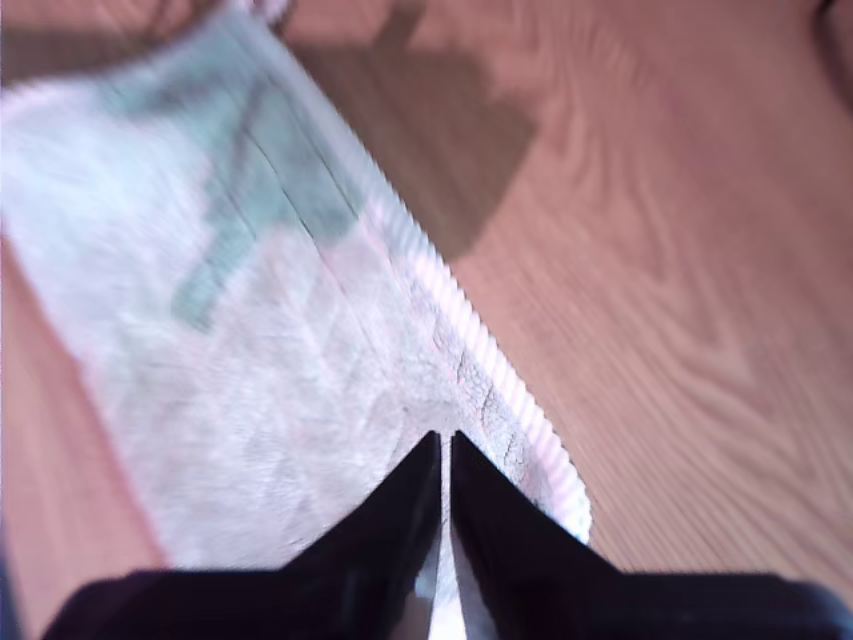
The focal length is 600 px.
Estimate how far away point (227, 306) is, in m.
0.24
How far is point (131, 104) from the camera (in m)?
0.28
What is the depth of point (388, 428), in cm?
23.3
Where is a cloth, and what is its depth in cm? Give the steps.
Position in the image: (264, 323)
Edge pixels: (100, 414), (432, 249)
Span in pixels = sqrt((432 - 100)**2 + (414 - 249)**2) = 371 px
Real span ~ 14.8 cm
Depth = focal length * real span / span in pixels = 600 * 14.8 / 371 = 23.9 cm
